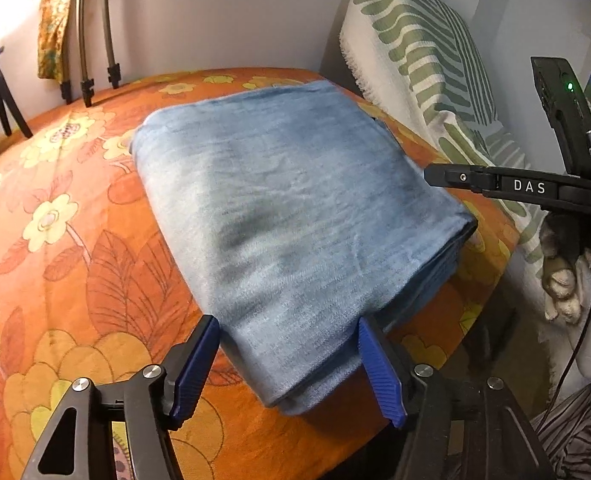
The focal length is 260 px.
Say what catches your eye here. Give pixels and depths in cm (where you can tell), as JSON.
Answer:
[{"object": "green-striped blanket", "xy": [416, 53], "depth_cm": 41.5}, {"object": "orange floral bedspread", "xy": [58, 232]}, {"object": "folded pants", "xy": [293, 206], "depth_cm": 16.9}]

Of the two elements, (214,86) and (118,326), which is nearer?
(118,326)

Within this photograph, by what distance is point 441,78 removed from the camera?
1.346ft

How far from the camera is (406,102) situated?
48.0 cm

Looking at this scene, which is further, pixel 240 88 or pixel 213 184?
pixel 240 88

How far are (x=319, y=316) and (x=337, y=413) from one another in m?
0.068

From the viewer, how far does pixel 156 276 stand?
0.158 m

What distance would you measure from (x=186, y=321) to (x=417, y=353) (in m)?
0.159

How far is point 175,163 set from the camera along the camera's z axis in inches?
6.61

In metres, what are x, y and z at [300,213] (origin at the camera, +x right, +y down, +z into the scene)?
(0.003, -0.017, 0.167)

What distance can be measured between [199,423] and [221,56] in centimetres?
64.2

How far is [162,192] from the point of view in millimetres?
157

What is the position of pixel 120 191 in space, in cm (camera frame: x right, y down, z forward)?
(-16.0, -4.6, 19.9)

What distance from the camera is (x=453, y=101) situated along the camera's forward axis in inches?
19.47

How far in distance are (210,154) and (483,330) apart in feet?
2.225

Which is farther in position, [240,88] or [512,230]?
[240,88]

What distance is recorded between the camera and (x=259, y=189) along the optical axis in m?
0.169

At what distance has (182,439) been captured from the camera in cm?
9.9
